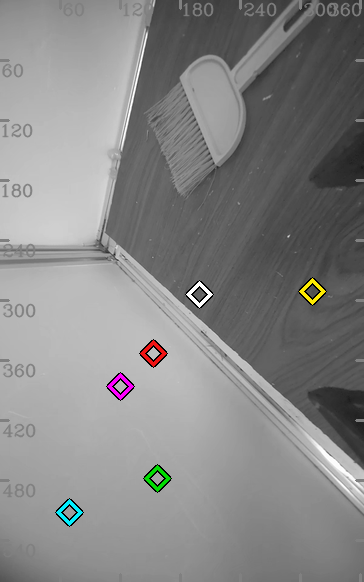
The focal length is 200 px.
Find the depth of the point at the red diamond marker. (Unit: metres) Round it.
Roughly 0.32 m from the viewpoint.
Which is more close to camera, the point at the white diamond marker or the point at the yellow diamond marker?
The point at the yellow diamond marker, it seems.
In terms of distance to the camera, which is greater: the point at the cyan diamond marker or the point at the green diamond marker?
The point at the green diamond marker lies farther out.
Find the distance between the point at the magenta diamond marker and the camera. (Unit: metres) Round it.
Close to 0.26 m.
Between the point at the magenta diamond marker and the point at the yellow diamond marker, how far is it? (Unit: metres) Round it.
Best guess: 0.24 m.
